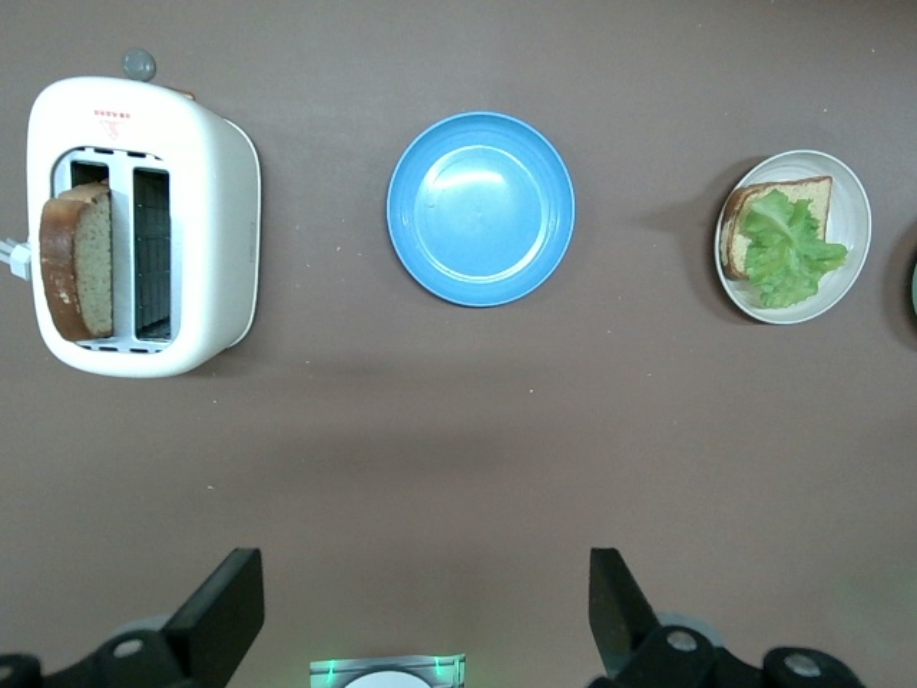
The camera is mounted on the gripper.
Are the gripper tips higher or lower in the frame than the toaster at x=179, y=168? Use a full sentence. The gripper tips are lower in the frame.
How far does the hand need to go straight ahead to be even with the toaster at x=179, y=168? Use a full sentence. The gripper's remaining advance to be level with the toaster at x=179, y=168 is 10.2 inches.
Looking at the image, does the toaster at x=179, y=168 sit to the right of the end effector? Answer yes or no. no
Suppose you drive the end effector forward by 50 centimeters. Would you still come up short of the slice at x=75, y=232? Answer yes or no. no
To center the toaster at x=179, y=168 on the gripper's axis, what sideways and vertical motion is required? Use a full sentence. The gripper should go 7.9 inches to the left and 6.9 inches up.
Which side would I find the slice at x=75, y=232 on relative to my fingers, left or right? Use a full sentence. To reach the slice at x=75, y=232, the hand has to go left.
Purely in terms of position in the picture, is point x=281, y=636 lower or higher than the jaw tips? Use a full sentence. Point x=281, y=636 is lower in the picture.
